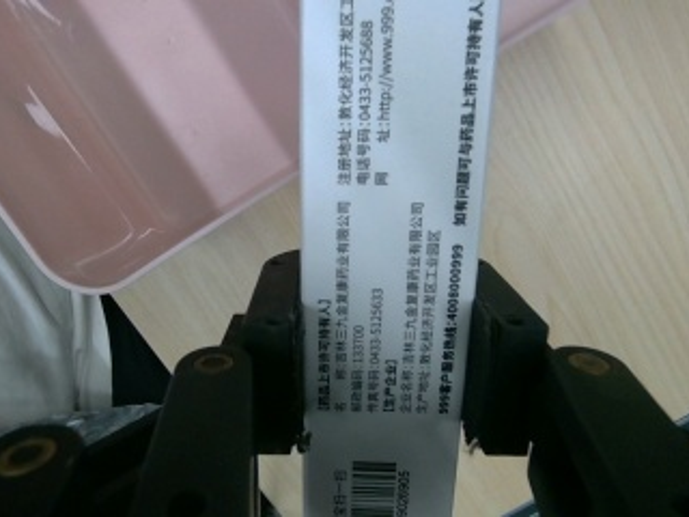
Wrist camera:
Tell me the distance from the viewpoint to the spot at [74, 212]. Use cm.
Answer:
~23 centimeters
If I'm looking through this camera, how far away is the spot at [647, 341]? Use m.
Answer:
~0.35 meters
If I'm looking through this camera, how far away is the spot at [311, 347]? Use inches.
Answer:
~3 inches
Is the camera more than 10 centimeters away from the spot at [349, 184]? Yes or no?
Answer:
no
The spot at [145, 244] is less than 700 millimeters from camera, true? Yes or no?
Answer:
yes
